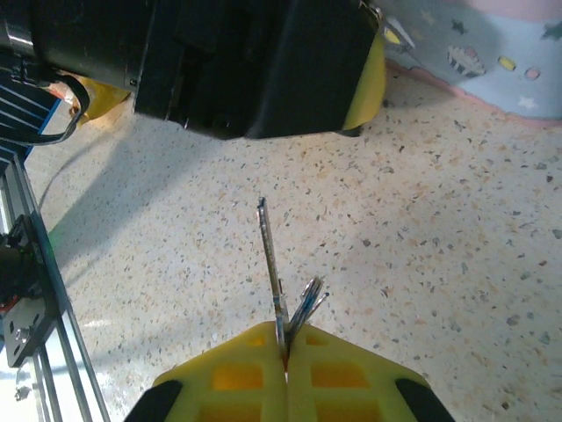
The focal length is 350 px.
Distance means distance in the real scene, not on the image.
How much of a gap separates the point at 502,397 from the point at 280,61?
0.13m

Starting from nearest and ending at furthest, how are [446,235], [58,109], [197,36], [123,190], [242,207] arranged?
[197,36] < [446,235] < [242,207] < [123,190] < [58,109]

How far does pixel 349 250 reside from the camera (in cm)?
16.3

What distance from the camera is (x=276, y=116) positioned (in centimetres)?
10.9

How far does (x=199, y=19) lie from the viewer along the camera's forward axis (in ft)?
0.30

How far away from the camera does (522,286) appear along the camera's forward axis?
11.9 centimetres

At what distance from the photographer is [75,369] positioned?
0.867 feet

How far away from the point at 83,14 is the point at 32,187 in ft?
1.58

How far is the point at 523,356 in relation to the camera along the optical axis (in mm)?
113

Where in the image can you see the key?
[272, 264]

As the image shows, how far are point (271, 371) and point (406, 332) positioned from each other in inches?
3.49

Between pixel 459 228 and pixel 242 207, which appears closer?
pixel 459 228

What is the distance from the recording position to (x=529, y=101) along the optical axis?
0.12 m

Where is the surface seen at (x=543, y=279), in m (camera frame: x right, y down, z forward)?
(0.090, 0.022, 0.117)

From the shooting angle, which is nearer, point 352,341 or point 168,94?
point 168,94

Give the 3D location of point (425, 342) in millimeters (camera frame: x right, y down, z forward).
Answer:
(55, 49, 131)

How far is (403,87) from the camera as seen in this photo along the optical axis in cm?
17.5

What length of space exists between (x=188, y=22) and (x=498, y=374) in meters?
0.15
